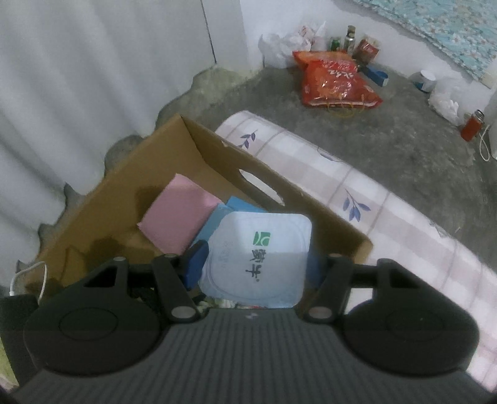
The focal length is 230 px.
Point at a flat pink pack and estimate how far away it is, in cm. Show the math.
Pixel: (180, 217)
Edge pixels: (154, 246), (199, 185)
Apparent span = sqrt((199 - 154)^2 + (246 - 185)^2) = 76 px
True span: about 11.6 cm
Depth = focal length * true span / apparent span = 230 * 11.6 / 76 = 35.1 cm
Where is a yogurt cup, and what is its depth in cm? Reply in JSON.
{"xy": [257, 258], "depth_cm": 12.2}
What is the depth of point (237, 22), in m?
0.940
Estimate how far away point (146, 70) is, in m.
0.915
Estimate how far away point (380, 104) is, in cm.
99.2
